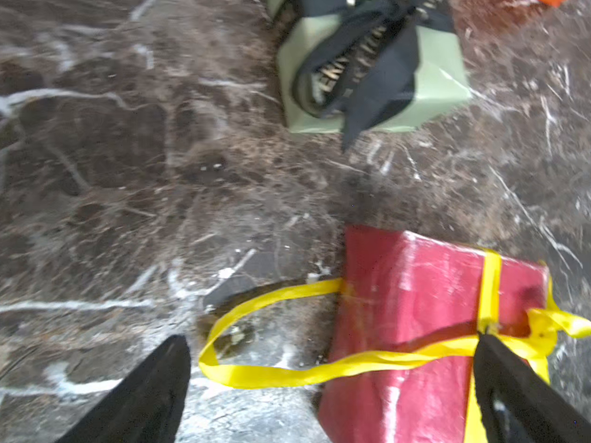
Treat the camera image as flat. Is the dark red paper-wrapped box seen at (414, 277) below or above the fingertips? Above.
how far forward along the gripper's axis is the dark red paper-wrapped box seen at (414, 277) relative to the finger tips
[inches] 3.1in.
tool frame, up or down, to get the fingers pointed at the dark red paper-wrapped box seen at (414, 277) Down.
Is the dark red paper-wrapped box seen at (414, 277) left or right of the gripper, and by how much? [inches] Right: 2.0in.
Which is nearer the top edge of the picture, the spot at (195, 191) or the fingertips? The spot at (195, 191).
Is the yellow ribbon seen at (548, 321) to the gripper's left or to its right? Right.
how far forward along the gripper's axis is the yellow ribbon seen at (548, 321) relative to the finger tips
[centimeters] 8.1cm.
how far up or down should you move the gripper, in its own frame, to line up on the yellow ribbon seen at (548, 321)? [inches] Down: 3.3in.
